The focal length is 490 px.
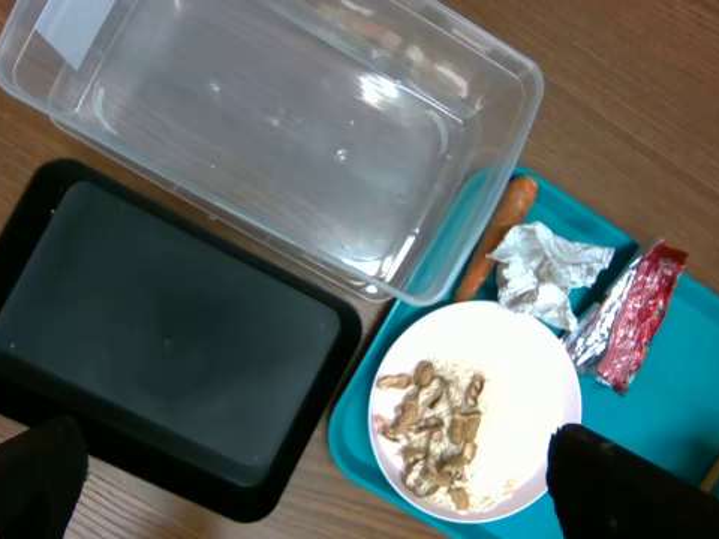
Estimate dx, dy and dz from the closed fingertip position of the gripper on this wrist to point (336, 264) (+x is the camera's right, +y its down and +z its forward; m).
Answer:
(-0.010, -0.038, 0.282)

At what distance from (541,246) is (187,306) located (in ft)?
0.940

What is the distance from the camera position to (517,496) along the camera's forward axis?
430 mm

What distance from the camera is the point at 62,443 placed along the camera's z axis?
8.3 cm

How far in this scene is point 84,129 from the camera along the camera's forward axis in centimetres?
33.1

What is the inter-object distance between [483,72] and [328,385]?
0.875 feet

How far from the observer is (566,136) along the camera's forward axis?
1.500 ft

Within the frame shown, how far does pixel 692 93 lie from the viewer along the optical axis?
485mm

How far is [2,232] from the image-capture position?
0.348 metres

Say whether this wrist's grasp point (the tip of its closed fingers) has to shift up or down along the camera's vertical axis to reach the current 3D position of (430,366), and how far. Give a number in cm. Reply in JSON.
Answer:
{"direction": "down", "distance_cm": 4.7}

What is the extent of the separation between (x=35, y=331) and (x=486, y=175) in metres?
0.369

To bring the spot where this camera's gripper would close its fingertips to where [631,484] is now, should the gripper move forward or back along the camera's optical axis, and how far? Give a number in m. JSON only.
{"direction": "back", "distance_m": 0.019}

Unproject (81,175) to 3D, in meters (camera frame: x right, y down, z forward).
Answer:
(-0.220, -0.074, 0.366)

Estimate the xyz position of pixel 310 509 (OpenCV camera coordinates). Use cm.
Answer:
(-4.1, 20.0, 40.2)

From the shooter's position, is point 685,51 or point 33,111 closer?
point 33,111

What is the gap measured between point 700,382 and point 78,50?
0.606 meters

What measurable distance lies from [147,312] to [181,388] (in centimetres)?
6.7

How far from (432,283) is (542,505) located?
24.3 centimetres

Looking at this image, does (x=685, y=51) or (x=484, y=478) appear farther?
(x=685, y=51)

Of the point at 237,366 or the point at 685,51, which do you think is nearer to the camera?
the point at 237,366

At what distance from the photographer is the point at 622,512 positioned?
0.257 feet

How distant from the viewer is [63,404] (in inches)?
14.22

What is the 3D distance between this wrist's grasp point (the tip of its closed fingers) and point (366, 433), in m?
0.332

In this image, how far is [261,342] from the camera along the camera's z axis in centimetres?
39.5

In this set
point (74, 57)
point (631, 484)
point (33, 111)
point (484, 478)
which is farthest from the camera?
point (484, 478)

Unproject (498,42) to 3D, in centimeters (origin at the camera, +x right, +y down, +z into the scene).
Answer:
(9.0, -14.9, 32.8)

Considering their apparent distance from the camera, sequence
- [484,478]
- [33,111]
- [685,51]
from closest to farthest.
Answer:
[33,111] → [484,478] → [685,51]
